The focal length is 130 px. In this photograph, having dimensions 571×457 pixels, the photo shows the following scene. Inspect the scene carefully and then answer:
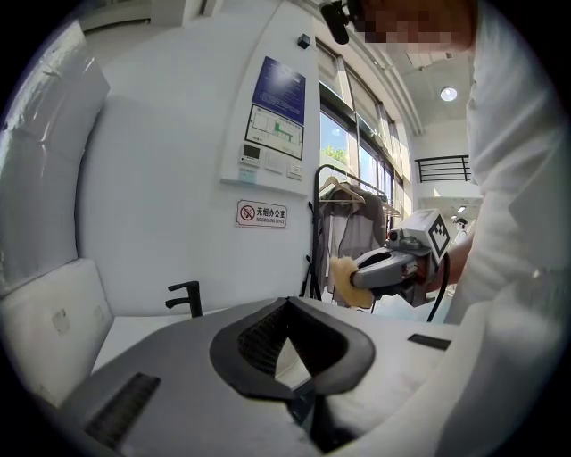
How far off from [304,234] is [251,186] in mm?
367

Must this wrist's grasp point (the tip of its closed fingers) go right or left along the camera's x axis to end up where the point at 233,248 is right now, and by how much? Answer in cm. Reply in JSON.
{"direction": "left", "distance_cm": 23.5}

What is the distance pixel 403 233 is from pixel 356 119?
6.654 ft

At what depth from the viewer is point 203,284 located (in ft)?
1.565

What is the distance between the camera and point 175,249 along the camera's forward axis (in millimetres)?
416

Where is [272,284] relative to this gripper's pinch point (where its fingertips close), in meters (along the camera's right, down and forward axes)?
(-0.081, 0.231, 0.545)

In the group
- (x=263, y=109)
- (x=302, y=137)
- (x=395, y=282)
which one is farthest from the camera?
(x=302, y=137)

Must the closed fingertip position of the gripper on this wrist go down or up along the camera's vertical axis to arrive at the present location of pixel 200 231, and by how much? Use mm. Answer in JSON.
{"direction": "up", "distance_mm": 43}

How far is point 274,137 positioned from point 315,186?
329mm

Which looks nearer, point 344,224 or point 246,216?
point 246,216

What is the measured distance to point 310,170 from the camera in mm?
689

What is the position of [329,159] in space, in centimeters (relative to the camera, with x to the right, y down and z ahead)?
(46.1, -75.0, 131.2)

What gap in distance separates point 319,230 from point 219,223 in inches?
20.53

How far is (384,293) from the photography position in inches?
7.29

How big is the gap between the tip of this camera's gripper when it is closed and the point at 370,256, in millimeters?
184

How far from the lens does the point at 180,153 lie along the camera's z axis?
0.395 metres

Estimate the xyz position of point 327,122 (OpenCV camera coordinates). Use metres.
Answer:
(0.479, -1.243, 1.291)

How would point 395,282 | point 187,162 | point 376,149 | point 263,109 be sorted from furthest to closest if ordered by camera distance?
1. point 376,149
2. point 263,109
3. point 187,162
4. point 395,282

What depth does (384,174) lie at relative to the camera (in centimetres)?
200.3

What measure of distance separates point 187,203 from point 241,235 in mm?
249

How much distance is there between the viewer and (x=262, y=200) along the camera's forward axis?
0.604 meters

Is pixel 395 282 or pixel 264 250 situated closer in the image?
pixel 395 282

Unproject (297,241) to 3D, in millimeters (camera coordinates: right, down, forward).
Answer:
(57, 68, 711)

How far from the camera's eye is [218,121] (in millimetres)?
446

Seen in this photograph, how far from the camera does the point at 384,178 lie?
2.020m

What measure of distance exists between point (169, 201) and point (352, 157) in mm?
1834

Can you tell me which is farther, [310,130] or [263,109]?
[310,130]
